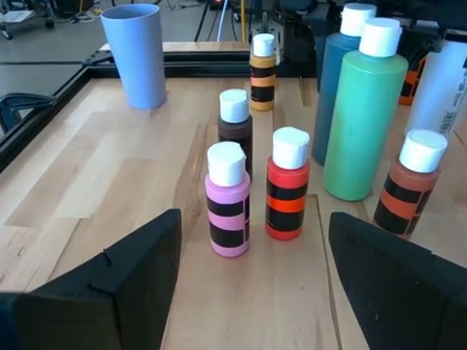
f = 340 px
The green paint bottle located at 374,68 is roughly 4.8cm across.
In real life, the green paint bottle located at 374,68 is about 16.4cm long.
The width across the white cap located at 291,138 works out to 2.4cm.
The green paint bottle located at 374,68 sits 25.4cm from the camera.
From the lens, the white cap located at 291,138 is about 24.8cm away.
